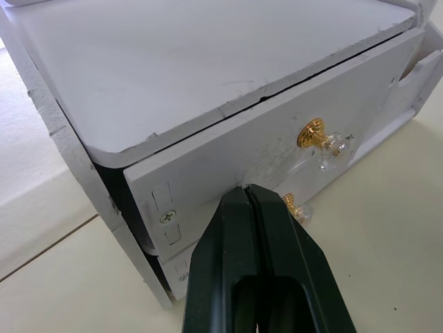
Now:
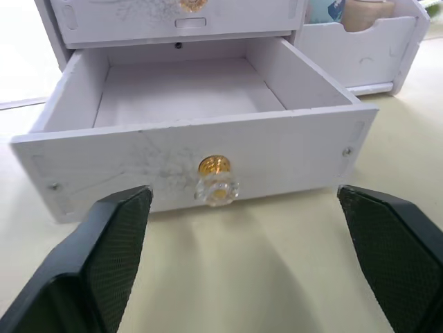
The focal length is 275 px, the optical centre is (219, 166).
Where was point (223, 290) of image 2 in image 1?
out of view
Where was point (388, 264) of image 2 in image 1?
on the gripper
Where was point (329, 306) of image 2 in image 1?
out of view
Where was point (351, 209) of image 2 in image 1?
on the gripper
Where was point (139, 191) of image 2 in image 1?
on the gripper
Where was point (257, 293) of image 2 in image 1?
out of view
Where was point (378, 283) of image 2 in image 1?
on the gripper
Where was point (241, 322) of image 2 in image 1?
out of view
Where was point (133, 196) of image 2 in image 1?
on the gripper
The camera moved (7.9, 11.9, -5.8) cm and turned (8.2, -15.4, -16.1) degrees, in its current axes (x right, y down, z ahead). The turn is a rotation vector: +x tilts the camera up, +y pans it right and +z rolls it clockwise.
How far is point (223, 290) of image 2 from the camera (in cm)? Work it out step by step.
Same point in image 1: out of view, so can't triangulate
Estimated depth ≈ 11.1 cm
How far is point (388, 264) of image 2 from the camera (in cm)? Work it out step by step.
Same point in image 1: it moves with the camera, so can't triangulate
Estimated depth ≈ 7.2 cm
